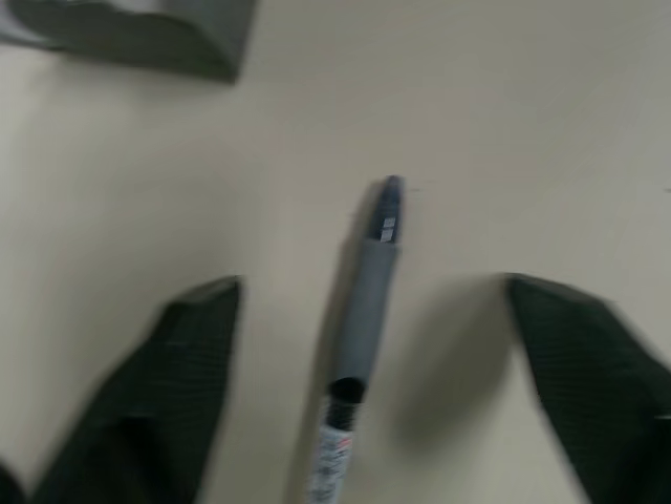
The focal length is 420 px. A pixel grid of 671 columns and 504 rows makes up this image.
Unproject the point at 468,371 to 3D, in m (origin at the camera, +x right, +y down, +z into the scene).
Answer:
(0.034, 0.031, 0.108)

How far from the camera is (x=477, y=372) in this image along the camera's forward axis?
0.107 metres

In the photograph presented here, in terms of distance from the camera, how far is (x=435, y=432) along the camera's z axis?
0.108 meters

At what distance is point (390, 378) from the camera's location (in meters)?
0.111

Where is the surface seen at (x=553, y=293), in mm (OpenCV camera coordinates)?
(42, 8, 82)

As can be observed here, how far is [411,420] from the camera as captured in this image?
11.0 centimetres

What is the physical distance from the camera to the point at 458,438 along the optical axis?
4.21 inches

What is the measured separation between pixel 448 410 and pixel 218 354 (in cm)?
6.1

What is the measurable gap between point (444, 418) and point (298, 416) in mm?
39

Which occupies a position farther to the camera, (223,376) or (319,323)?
(319,323)

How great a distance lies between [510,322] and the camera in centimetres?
10.6

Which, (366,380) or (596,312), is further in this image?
(366,380)

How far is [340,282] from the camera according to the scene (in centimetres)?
11.3

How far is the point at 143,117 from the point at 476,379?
0.398 ft

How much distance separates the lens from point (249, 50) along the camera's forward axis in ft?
0.395

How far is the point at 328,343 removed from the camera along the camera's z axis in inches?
4.46

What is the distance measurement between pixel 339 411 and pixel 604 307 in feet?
0.203

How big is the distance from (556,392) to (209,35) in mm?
113

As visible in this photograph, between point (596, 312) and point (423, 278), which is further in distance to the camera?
point (423, 278)

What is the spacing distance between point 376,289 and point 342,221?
22mm

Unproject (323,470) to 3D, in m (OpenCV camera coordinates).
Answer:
(-0.004, 0.054, 0.102)
